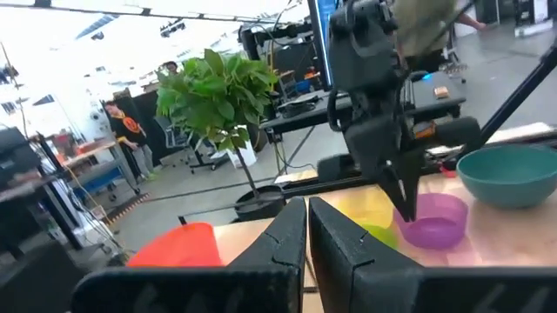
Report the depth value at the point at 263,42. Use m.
Close to 1.223 m.

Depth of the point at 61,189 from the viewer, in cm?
It's roughly 301.3 cm from the lens.

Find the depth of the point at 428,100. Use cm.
Around 104.6 cm.

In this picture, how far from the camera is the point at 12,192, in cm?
257.7 cm.

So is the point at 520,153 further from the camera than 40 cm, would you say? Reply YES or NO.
YES

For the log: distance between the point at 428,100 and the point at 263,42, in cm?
Around 71.4 cm.

